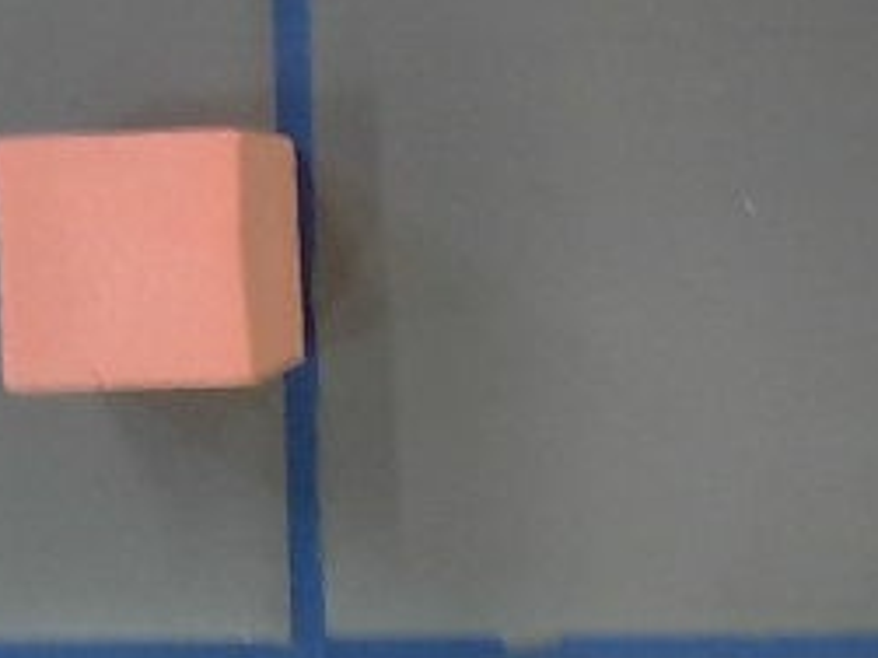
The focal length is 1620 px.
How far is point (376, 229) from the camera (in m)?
0.431
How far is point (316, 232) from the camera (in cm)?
43.2
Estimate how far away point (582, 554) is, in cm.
44.1
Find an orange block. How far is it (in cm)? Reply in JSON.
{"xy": [145, 246], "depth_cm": 37.5}
